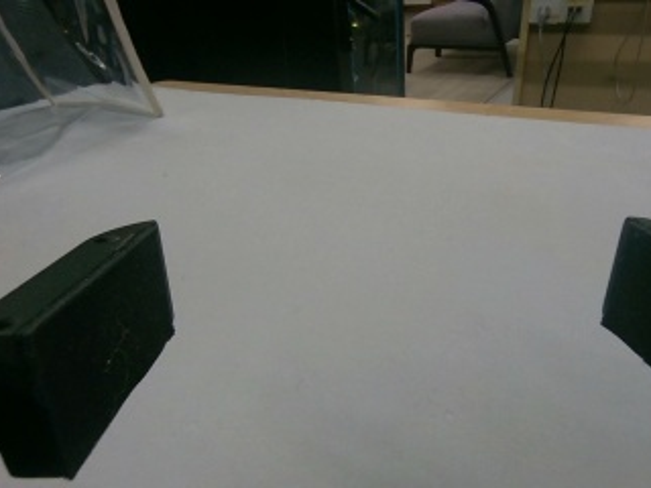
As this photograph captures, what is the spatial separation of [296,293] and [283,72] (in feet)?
3.840

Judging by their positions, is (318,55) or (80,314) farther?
(318,55)

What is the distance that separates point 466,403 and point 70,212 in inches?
11.93

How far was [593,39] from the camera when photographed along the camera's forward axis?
104.6 cm

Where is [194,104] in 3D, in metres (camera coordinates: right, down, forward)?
(-0.159, -0.171, 0.552)

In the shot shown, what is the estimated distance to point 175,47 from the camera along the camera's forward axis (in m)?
1.157

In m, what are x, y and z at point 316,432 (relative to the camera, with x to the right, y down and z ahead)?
(-0.003, 0.065, 0.154)

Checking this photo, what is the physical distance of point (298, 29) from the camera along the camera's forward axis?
1.231 meters

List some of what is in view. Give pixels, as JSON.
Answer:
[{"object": "bag", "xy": [35, 92]}]

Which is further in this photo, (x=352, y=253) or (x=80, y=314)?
(x=352, y=253)

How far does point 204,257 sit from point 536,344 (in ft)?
0.585

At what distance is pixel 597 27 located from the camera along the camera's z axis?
102.6 cm

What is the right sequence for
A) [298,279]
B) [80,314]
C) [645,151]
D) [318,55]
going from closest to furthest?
[80,314] < [298,279] < [645,151] < [318,55]

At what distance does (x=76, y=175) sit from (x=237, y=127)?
152 mm

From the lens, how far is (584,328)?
0.172m

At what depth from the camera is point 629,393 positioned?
14.6 centimetres

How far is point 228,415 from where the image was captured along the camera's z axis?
165 millimetres

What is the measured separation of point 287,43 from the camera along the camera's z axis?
124.0cm
